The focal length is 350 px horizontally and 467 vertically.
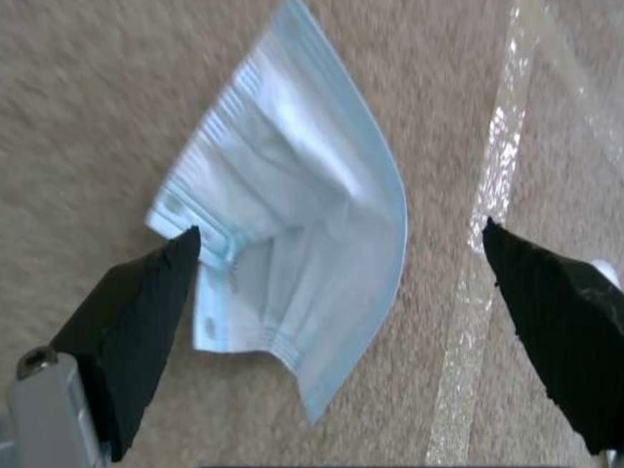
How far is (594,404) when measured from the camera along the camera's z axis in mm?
79

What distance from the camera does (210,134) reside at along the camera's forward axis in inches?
5.07

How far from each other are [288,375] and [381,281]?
0.196 feet

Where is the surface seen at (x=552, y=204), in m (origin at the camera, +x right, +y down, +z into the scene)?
(0.220, -0.020, 0.316)

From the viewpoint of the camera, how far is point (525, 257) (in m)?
0.10

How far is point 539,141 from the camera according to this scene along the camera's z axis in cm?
31.5

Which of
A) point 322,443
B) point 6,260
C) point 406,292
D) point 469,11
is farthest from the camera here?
point 469,11

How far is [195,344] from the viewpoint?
0.451 feet

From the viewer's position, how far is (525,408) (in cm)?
26.7

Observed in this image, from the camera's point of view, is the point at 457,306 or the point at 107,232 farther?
the point at 457,306

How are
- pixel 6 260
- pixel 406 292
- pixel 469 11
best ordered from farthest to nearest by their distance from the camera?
1. pixel 469 11
2. pixel 406 292
3. pixel 6 260

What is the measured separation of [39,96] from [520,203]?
1.065 feet

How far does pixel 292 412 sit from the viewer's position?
0.17 m

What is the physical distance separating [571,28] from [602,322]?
15.25 inches

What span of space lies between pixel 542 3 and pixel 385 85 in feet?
0.72

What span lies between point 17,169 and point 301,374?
0.405 ft

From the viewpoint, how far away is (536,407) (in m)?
0.27

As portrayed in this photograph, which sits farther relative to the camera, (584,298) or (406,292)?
(406,292)

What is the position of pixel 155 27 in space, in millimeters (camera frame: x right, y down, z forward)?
(-68, -68, 153)

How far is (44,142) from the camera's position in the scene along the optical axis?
0.428ft

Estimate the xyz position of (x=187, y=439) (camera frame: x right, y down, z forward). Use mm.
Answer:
(-52, 65, 146)

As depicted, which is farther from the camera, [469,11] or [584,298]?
[469,11]

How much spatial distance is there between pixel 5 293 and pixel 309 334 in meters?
0.11
